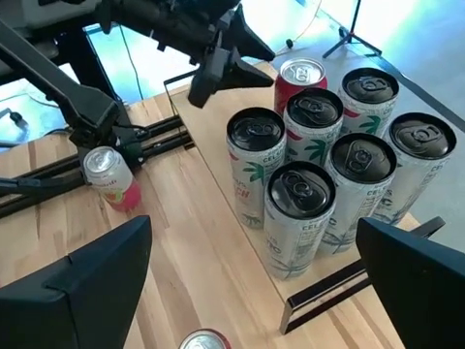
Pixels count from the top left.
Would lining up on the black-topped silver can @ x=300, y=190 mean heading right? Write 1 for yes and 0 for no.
1
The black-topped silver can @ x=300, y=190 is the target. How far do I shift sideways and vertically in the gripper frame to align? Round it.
To center the black-topped silver can @ x=300, y=190 on the tool axis, the gripper moves 4 centimetres right and 4 centimetres down.
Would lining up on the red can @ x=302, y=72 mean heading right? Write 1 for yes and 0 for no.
1
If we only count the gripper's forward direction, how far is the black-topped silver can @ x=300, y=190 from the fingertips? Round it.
The gripper's remaining advance to be level with the black-topped silver can @ x=300, y=190 is 13 centimetres.
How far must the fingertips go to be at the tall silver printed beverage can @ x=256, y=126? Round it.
The separation between the fingertips and the tall silver printed beverage can @ x=256, y=126 measures 20 centimetres.
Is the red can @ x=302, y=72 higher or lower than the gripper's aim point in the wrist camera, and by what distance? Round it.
Relative to where the jaws point in the wrist view, the red can @ x=302, y=72 is 4 centimetres up.
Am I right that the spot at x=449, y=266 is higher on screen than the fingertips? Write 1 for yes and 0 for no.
0.
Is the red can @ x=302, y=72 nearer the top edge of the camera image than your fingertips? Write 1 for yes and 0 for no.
1.
